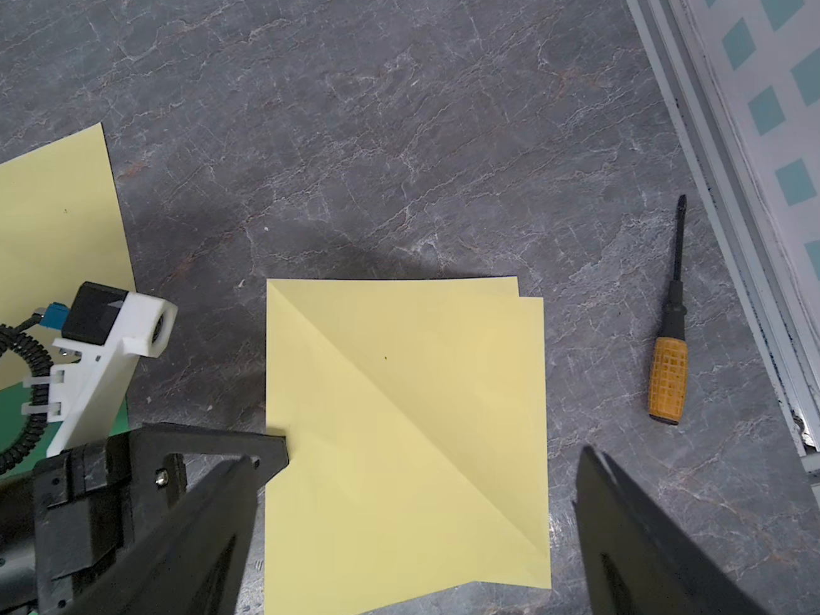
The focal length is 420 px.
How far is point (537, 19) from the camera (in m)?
0.377
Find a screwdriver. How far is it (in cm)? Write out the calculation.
Position in the image: (669, 367)
Edge pixels: (665, 422), (682, 195)
Size in the image = √((682 − 665)² + (422 − 195)²) = 228 px
Actual size ≈ 16.5 cm
Distance from the camera = focal length × actual size / size in the image = 420 × 16.5 / 228 = 30.4 cm
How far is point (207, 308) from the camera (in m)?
0.355
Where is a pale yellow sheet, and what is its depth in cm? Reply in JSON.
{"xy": [34, 213], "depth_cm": 38.2}
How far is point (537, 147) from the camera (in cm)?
35.6
